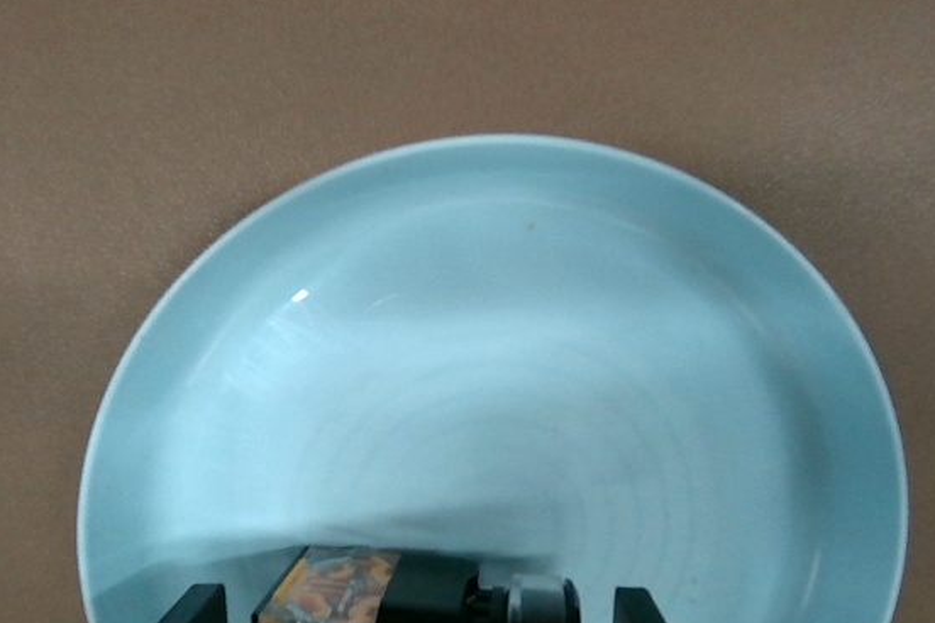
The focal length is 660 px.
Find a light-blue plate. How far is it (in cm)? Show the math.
Position in the image: (517, 351)
Endpoints: (88, 454), (901, 454)
Span in the image = 901 - 88 = 813 px
Physical span ≈ 17.8 cm
Depth = focal length · physical span / span in the image = 660 · 17.8 / 813 = 14.5 cm
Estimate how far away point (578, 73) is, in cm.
14.7
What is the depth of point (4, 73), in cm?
14.2
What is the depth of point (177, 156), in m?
0.147
